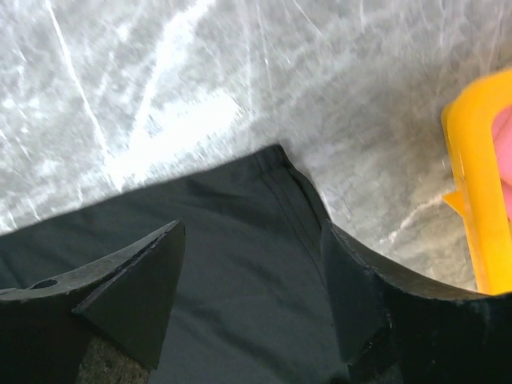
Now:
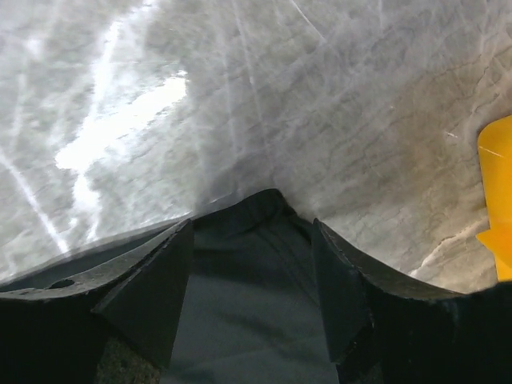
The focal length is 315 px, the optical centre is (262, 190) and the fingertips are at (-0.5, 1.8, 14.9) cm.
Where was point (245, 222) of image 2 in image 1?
[253, 171]
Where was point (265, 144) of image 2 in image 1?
[273, 110]
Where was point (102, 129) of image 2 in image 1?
[159, 92]
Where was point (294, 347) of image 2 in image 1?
[288, 295]
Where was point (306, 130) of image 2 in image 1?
[305, 100]
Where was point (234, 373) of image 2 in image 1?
[237, 315]
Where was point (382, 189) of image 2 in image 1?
[365, 154]
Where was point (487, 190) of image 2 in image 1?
[452, 161]
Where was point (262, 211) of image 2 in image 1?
[267, 162]
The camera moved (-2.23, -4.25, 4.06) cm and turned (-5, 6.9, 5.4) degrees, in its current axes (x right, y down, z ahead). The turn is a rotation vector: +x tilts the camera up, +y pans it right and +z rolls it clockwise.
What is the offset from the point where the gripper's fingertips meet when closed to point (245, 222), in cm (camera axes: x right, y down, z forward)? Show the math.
In image 1: (253, 171)
Lens distortion: small
Corrected for the turn = (253, 171) rotated by (5, -6.9, -5.4) degrees = (211, 146)
Parallax in y = 146 - 222 = -76 px
Pixels from centre = 146 - 190 = -44 px
Depth = (focal length * move down - pixels from centre * move ahead) / parallax = (315 * (-4.25) - (-44) * 4.06) / (-76) = (-1338.75 - (-178.64)) / (-76) = -1160.11 / (-76) = 15.3 cm
Right of the camera = (x - centre x) * depth / focal length = (245 - 262) * 15.3 / 315 = -0.8 cm
Down from the camera = (y - centre y) * depth / focal length = (222 - 190) * 15.3 / 315 = 1.6 cm
From the fingertips = (right, down, depth) - fingertips = (-0.8, 1.6, 15.3) - (-0.5, 1.8, 14.9) = (-0.3, -0.2, 0.4) cm
Between the fingers? yes
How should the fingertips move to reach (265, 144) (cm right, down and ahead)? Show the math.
In image 1: (273, 110)
Lens distortion: small
Corrected for the turn = (273, 110) rotated by (5, -6.9, -5.4) degrees = (226, 81)
Parallax in y = 81 - 144 = -63 px
Pixels from centre = 81 - 190 = -109 px
Depth = (focal length * move down - pixels from centre * move ahead) / parallax = (315 * (-4.25) - (-109) * 4.06) / (-63) = (-1338.75 - (-442.54)) / (-63) = -896.21 / (-63) = 14.2 cm
Right of the camera = (x - centre x) * depth / focal length = (265 - 262) * 14.2 / 315 = 0.1 cm
Down from the camera = (y - centre y) * depth / focal length = (144 - 190) * 14.2 / 315 = -2.1 cm
From the fingertips = (right, down, depth) - fingertips = (0.1, -2.1, 14.2) - (-0.5, 1.8, 14.9) = (0.6, -3.9, -0.7) cm
Between the fingers? no
